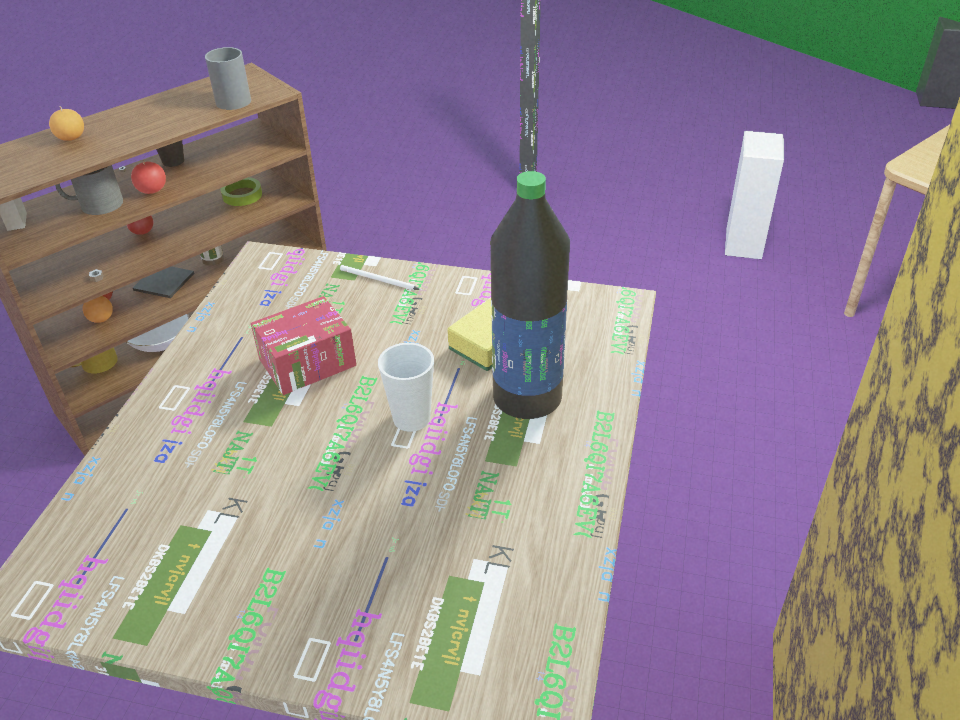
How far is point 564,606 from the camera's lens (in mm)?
918

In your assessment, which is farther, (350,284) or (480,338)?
(350,284)

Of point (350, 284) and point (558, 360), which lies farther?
point (350, 284)

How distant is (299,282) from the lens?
1342 millimetres

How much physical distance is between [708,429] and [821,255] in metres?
0.867

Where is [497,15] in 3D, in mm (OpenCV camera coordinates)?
(82, -1616, 4254)

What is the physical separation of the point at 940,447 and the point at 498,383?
0.488 meters

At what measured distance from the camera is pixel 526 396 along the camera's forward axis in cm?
109.3

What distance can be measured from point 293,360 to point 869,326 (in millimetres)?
1886

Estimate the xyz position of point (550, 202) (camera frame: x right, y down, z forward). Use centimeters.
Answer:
(23.4, -52.3, 301.1)

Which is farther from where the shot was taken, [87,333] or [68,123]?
[87,333]

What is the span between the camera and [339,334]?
1152 mm

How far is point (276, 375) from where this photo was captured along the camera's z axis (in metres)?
1.150

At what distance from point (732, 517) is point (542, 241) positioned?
1.254 m

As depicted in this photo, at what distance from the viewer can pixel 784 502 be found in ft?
6.693

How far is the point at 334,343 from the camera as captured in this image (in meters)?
1.156

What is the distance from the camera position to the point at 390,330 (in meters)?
1.254
